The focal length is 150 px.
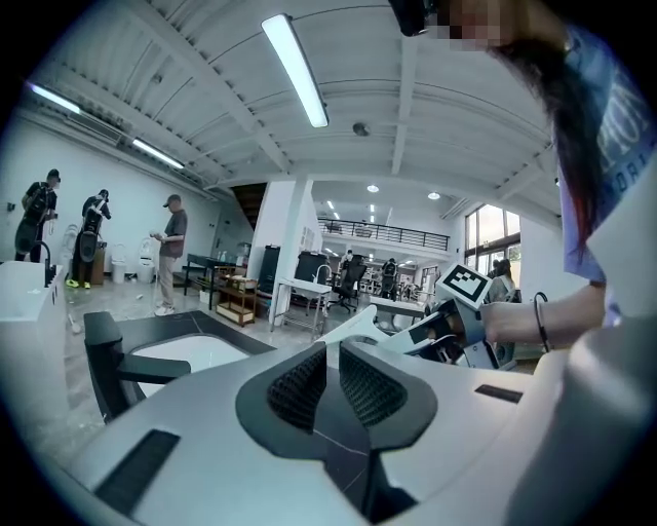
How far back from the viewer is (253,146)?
84.32 inches

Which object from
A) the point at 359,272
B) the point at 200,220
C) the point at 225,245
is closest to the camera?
the point at 359,272

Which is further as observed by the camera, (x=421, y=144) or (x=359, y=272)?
(x=359, y=272)

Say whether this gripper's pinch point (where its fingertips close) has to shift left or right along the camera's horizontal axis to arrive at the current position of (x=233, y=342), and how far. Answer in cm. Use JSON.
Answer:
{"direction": "left", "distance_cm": 33.6}

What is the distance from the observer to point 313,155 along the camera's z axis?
231.5cm

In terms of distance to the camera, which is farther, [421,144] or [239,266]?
[239,266]

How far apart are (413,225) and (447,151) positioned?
4744 mm

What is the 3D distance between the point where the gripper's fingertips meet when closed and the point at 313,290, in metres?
2.014

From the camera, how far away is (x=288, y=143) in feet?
6.742

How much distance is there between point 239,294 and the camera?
2.151m

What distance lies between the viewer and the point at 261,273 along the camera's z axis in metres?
2.861

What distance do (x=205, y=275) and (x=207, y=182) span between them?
8.119ft

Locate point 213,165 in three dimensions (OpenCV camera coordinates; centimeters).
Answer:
(-261.8, -220.5, 259.8)

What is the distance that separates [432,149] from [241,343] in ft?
9.010

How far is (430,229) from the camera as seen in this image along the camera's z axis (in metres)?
5.790

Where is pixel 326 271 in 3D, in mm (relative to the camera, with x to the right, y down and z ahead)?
(-80, 105, 2640)

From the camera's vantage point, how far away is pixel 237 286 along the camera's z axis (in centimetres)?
269.1

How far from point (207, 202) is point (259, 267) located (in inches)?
122.67

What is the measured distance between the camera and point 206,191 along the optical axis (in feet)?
11.342

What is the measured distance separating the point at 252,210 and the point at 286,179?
5.737 ft

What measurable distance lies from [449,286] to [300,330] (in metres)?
2.530

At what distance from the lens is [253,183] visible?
302.7 cm

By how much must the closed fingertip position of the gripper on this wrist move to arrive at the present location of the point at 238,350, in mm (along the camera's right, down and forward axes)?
(-300, 215, 302)

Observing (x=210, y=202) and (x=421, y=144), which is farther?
(x=210, y=202)

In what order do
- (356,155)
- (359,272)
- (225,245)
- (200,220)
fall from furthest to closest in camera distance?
(225,245) > (200,220) > (359,272) > (356,155)

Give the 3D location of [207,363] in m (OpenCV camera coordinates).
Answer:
(-0.364, 0.288, 0.342)

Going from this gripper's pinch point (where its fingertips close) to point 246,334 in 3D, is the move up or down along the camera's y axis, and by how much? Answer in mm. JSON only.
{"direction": "down", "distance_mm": 876}
